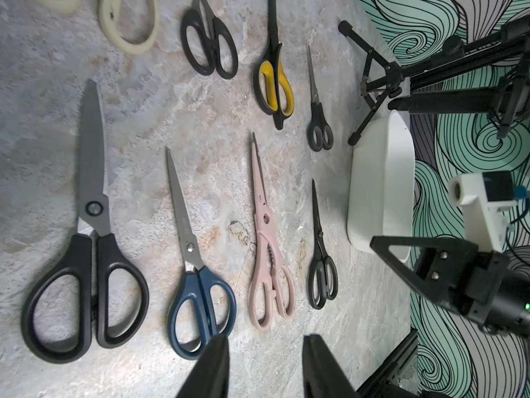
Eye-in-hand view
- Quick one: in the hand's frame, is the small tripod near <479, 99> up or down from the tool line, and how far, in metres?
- It's 0.073 metres up in the gripper's frame.
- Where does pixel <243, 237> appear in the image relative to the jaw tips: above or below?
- In the image, pixel <243, 237> is above the jaw tips.
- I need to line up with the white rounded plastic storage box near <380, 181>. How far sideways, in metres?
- Approximately 0.182 metres right.
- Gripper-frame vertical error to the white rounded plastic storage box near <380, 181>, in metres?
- Move the gripper 0.038 metres down.
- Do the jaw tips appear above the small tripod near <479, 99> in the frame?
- No.
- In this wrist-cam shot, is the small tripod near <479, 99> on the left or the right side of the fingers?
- It's right for the small tripod near <479, 99>.
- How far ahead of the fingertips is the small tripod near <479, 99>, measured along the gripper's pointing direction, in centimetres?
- 30.7 centimetres in the pointing direction.
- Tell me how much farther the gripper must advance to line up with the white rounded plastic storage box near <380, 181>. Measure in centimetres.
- Approximately 29.0 centimetres.
